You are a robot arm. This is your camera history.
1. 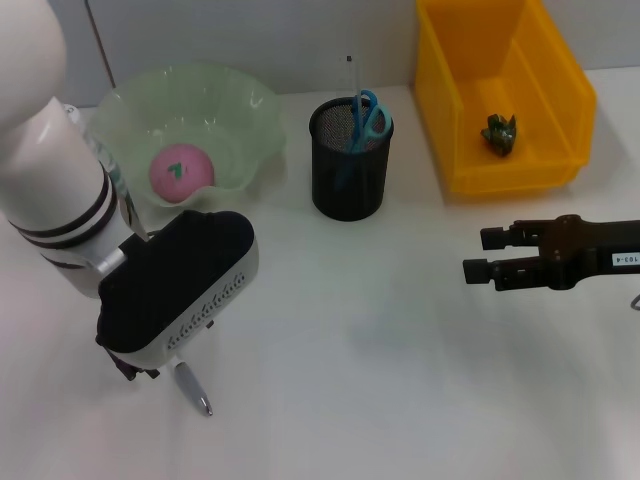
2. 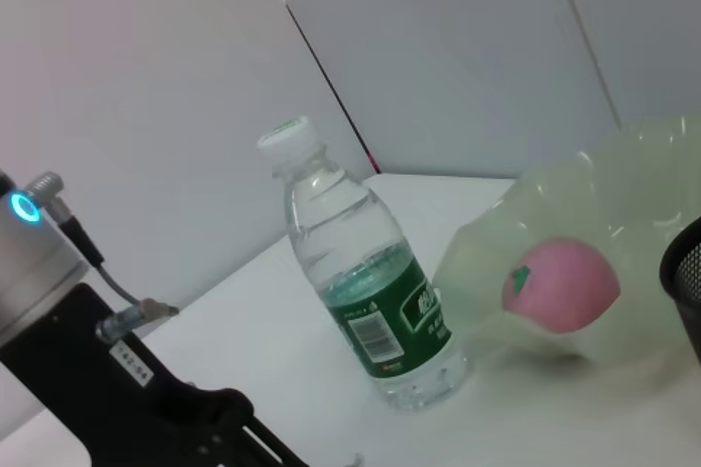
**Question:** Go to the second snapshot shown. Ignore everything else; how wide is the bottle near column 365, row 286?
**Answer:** about 2.3 inches

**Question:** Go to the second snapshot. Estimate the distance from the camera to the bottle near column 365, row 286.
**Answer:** about 18.9 inches

